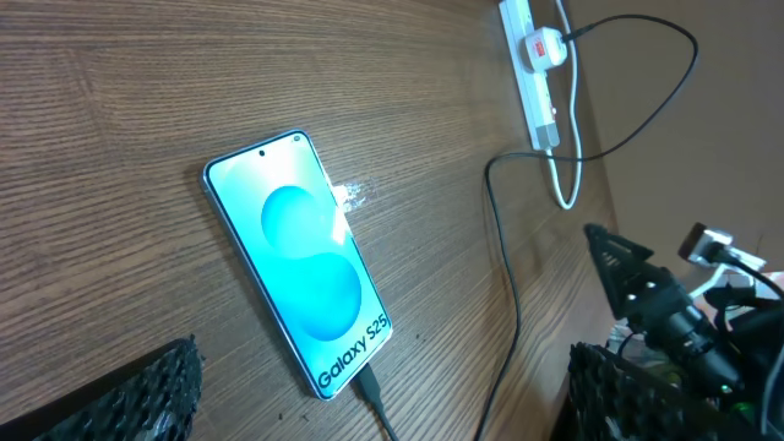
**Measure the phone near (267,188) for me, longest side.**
14.3 cm

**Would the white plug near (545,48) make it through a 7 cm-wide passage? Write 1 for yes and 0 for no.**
1

